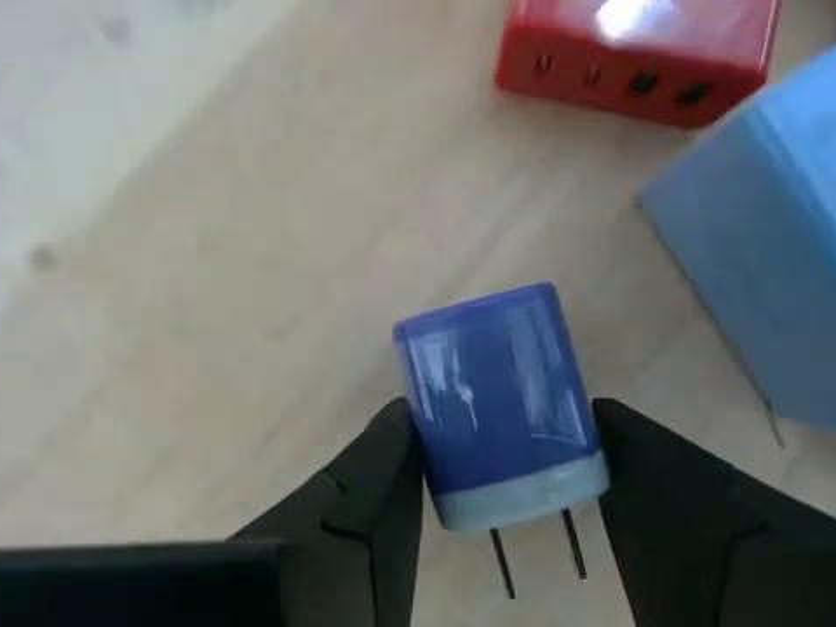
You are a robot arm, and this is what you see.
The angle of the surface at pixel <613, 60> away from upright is 2 deg.
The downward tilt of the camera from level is 86 deg.
